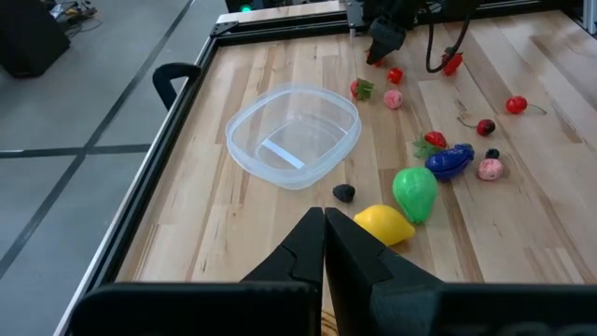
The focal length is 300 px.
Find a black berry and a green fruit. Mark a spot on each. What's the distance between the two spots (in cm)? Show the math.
Black berry: at (345, 191), depth ≈ 38.1 cm
Green fruit: at (415, 182), depth ≈ 33.1 cm
Gap in the image plane ≈ 7.1 cm
Depth gap = 38.1 − 33.1 = 5.0 cm
Total distance = √(gap in the image plane² + depth gap²) = √(7.1² + 5.0²) = 8.7 cm
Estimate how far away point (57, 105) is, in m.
2.570
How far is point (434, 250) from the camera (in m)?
0.332
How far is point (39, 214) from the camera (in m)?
1.759
